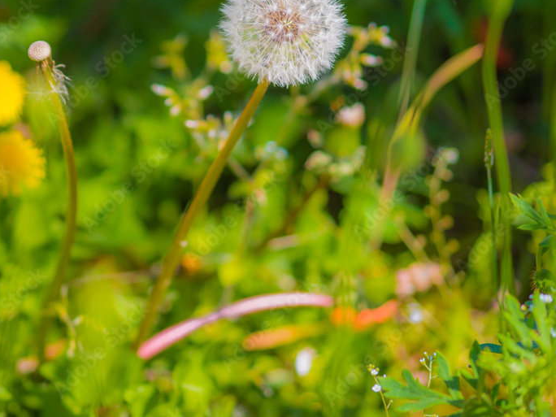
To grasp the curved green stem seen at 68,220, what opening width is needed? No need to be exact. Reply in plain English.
Close to 4 mm.
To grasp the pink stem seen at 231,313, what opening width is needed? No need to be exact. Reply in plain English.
Close to 6 mm.
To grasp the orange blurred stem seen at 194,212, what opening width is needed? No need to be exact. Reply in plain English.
Close to 4 mm.
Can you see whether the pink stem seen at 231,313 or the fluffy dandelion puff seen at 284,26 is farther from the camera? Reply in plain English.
That's the pink stem.
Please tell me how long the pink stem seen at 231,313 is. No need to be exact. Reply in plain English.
It measures roughly 86 mm.
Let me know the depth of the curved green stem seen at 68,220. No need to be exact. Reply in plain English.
The curved green stem seen at 68,220 sits about 349 mm away.
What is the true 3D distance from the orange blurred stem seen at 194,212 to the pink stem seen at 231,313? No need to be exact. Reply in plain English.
That's roughly 81 mm.
